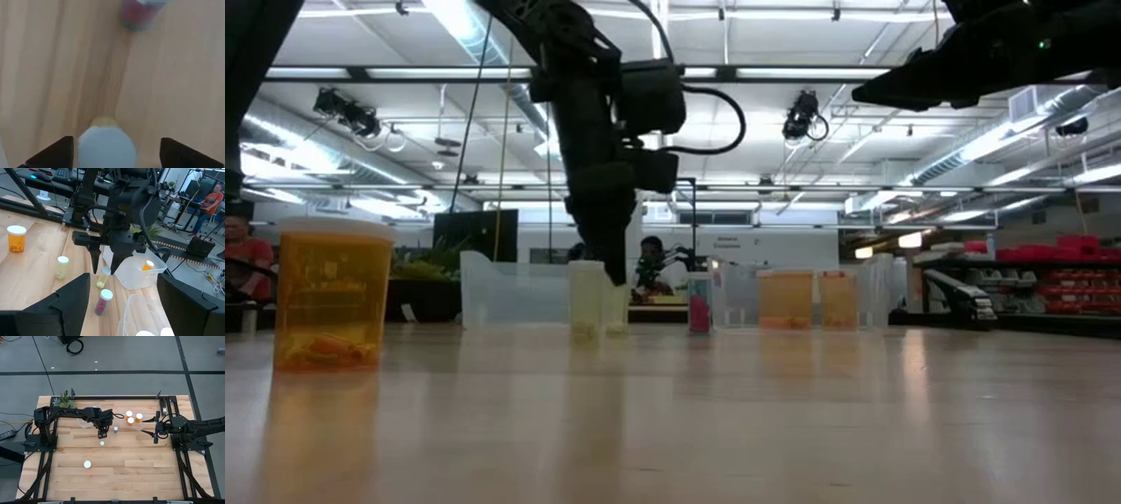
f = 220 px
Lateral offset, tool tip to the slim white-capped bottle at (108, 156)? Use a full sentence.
The horizontal offset in the image from the tool tip to the slim white-capped bottle at (108, 156) is 0.7cm left.
